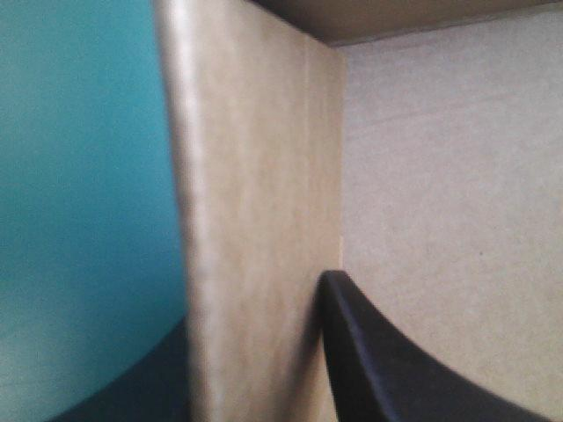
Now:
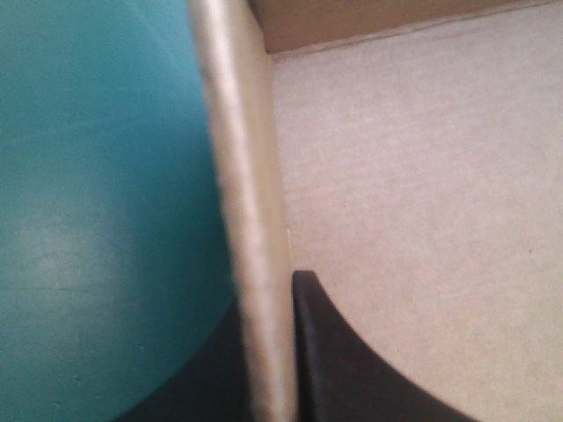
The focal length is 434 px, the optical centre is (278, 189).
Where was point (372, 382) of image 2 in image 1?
on the gripper
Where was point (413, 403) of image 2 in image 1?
on the gripper
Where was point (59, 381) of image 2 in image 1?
out of view
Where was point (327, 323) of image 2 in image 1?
on the gripper
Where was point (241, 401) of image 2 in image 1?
on the gripper
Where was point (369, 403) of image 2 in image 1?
on the gripper
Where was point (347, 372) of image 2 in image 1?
on the gripper
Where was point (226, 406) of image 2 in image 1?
on the gripper
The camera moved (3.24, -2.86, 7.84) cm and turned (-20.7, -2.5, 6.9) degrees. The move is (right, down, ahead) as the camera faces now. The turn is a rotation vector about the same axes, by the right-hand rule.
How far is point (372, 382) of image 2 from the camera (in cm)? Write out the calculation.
Same point in image 1: it moves with the camera, so can't triangulate
Depth by eye ≈ 6.8 cm
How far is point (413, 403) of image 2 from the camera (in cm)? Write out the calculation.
Same point in image 1: it moves with the camera, so can't triangulate
Depth by eye ≈ 6.1 cm
